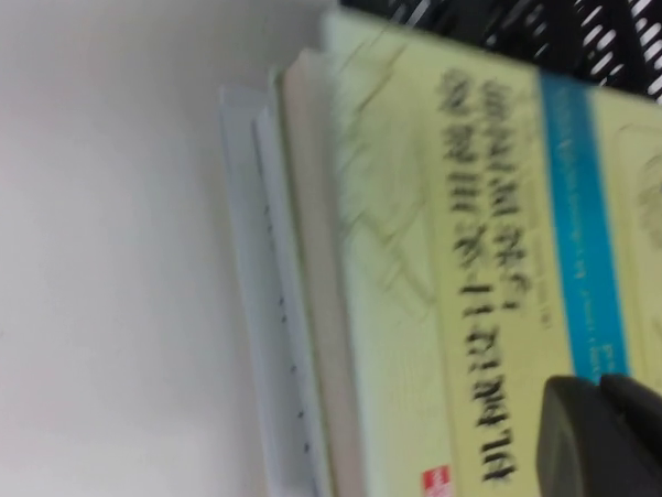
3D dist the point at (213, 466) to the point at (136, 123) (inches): 6.8
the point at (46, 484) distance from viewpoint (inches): 10.7
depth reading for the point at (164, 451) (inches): 11.9
